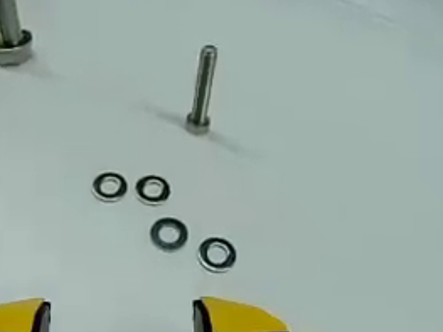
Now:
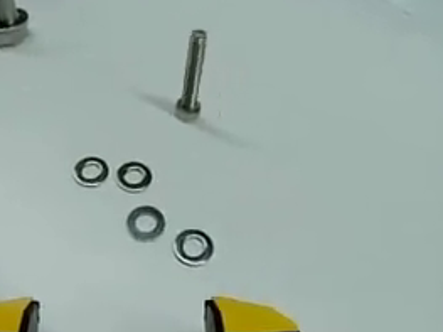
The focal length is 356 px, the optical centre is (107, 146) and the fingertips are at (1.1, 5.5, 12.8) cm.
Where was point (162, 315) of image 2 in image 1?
[170, 322]
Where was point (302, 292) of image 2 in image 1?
[311, 294]
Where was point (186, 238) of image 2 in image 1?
[209, 246]
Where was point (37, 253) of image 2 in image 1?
[58, 267]
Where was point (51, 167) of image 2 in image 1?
[63, 184]
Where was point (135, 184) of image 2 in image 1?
[155, 197]
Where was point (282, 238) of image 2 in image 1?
[296, 241]
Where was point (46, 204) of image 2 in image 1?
[64, 219]
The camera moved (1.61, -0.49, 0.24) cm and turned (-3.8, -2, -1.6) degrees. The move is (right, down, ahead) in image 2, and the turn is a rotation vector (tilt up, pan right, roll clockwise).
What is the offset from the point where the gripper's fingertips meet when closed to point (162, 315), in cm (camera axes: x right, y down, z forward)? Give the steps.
Same point in image 1: (170, 322)
Lens distortion: too large to triangulate
Estimated depth ≈ 14.7 cm
Right of the camera ≈ 2.5 cm
Down from the camera ≈ 7.7 cm
From the fingertips = (right, down, depth) - fingertips = (2.5, 7.7, 14.7) - (1.1, 5.5, 12.8) = (1.4, 2.2, 1.9) cm
Between the fingers? no
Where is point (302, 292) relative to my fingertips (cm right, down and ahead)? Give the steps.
Same point in image 1: (311, 294)
Lens distortion: too large to triangulate
Estimated depth ≈ 14.6 cm
Right of the camera ≈ 9.6 cm
Down from the camera ≈ 7.2 cm
From the fingertips = (right, down, depth) - fingertips = (9.6, 7.2, 14.6) - (1.1, 5.5, 12.8) = (8.5, 1.7, 1.8) cm
Between the fingers? no
